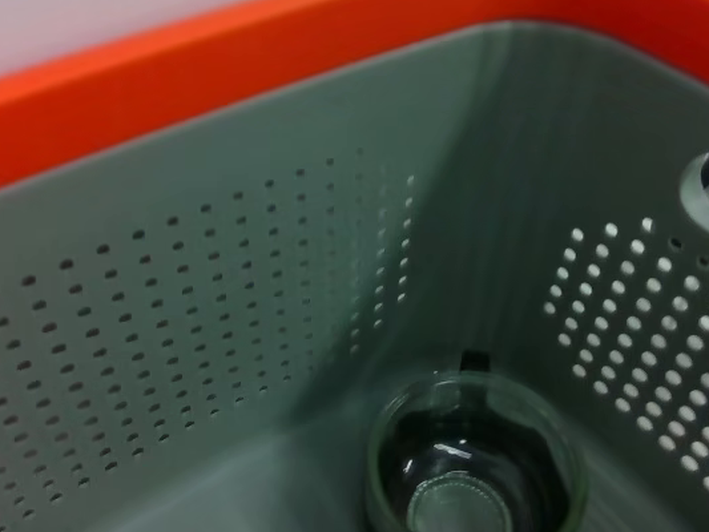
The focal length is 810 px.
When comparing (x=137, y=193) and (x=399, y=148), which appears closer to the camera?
(x=137, y=193)

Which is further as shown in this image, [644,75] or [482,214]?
[482,214]

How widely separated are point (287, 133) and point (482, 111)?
7.3 centimetres

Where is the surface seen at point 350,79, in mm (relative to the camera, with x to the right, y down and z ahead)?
(-1, -55, 238)

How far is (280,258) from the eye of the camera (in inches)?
10.84

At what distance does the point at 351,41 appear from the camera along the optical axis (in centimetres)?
23.0

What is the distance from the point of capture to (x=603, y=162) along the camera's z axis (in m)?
0.27

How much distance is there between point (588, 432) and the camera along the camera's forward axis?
345 mm

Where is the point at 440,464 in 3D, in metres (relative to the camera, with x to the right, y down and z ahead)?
(0.036, 0.083, 0.337)

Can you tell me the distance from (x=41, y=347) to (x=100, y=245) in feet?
0.13

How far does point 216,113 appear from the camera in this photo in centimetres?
21.9

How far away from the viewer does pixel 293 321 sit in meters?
0.30

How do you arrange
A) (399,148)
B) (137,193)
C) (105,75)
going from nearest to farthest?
(105,75), (137,193), (399,148)

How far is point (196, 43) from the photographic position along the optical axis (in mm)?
201

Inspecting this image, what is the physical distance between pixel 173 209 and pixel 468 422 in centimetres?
16.1

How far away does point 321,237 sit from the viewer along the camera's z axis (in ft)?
0.92

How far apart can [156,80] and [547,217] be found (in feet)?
0.53
